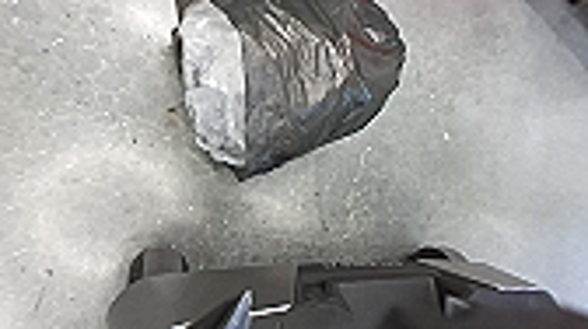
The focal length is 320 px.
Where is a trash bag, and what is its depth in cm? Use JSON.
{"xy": [299, 78], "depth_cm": 40.7}
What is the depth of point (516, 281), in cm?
51.9
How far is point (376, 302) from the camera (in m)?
0.442
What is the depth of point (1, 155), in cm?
45.6
